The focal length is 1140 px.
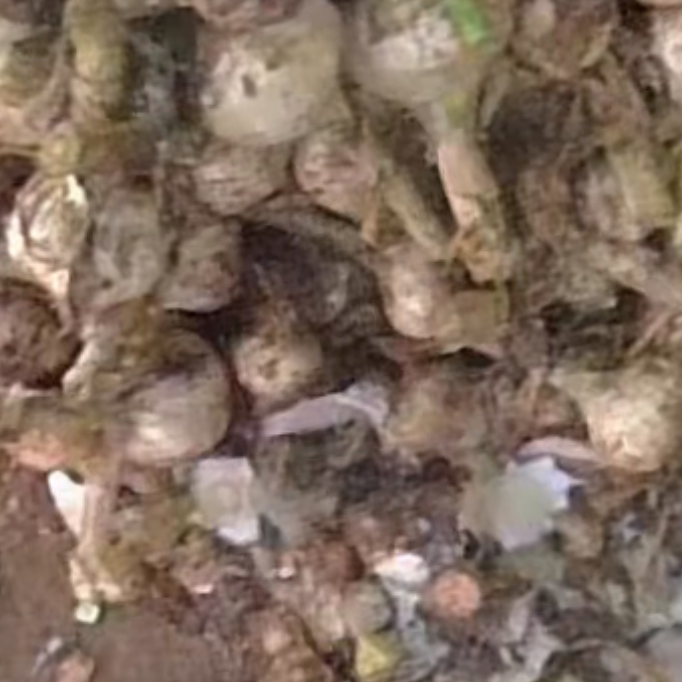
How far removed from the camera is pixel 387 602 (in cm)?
47.7

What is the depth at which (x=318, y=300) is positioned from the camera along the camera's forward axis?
1.510 feet

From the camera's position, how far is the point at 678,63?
390mm

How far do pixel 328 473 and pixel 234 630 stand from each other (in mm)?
89

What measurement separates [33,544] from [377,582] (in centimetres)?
15.5

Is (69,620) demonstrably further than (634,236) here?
Yes

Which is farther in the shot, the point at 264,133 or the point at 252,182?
the point at 252,182

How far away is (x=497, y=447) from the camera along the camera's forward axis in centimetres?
47.0

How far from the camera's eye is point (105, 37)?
1.133 ft

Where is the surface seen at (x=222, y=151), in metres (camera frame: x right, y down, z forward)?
(-0.041, -0.066, 0.397)

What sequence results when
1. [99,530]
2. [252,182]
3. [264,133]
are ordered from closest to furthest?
[264,133] < [252,182] < [99,530]

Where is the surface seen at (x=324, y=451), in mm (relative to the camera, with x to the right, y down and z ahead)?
(-7, 45, 462)

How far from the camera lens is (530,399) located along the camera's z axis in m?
0.45

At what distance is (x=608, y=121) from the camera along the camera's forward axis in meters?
0.41

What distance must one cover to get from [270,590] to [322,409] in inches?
3.70

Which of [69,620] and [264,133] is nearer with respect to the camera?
[264,133]

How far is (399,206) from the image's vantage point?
39.8cm

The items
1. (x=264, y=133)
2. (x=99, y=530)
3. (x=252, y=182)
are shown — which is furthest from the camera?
(x=99, y=530)

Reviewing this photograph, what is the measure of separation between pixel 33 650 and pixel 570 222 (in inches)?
11.62

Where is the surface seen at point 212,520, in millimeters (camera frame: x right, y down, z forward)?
(-52, 73, 460)

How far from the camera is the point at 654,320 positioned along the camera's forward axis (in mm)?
452

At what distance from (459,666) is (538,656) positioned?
32 millimetres

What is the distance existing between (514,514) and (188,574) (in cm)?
14.3
